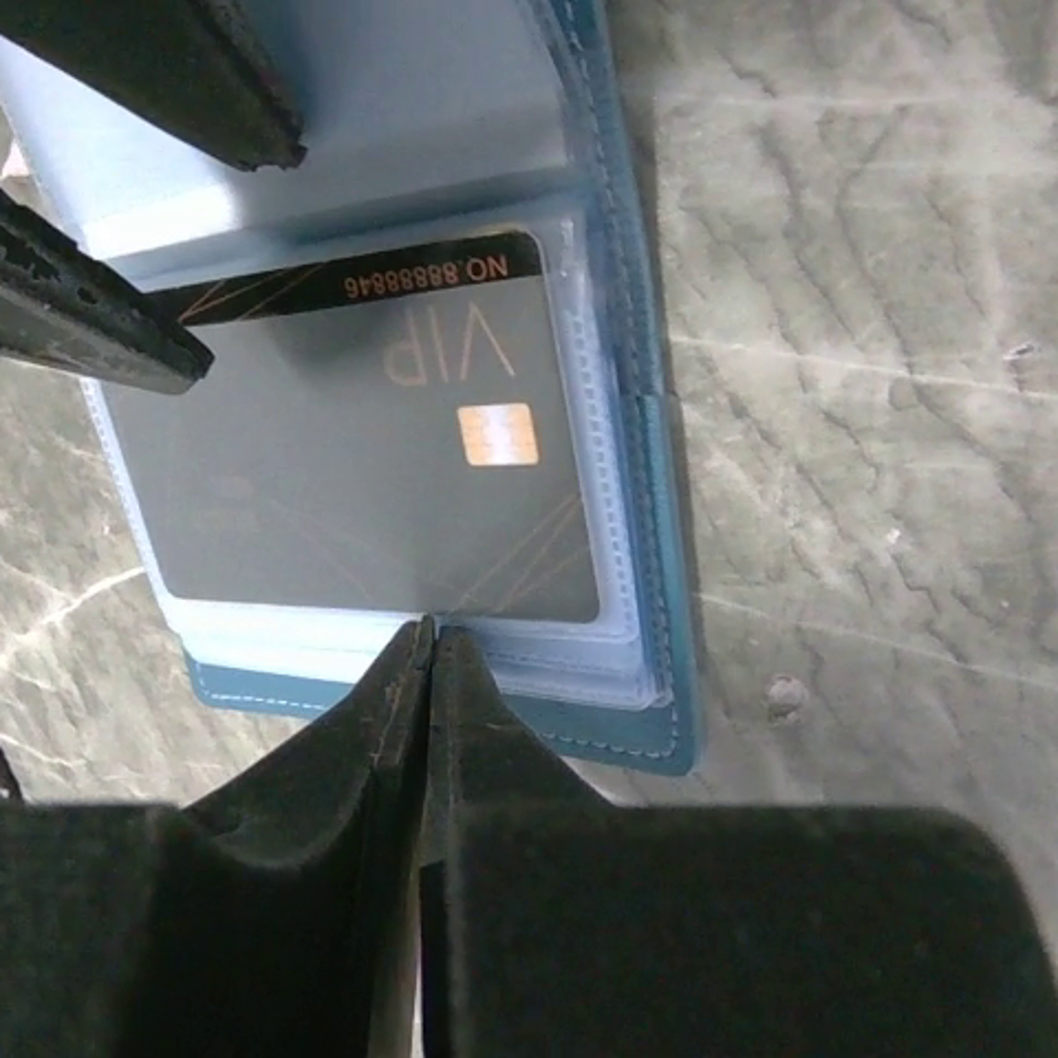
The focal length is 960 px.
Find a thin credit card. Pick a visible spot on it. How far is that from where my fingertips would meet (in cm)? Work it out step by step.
Where the fingertips would meet: at (434, 645), depth ≈ 14.9 cm
Thin credit card: at (353, 474), depth ≈ 14.8 cm
Ahead = object depth - fingertip depth = 14.8 - 14.9 = -0.1 cm
Right of the fingertips ≈ -1.2 cm
Down from the fingertips ≈ -2.6 cm
Total distance = sqrt(ahead^2 + right^2 + down^2) = sqrt((-0.1)^2 + (-1.2)^2 + (-2.6)^2) = 2.9 cm
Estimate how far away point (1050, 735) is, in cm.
11.5
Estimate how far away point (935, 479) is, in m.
0.112
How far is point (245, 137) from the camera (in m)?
0.126
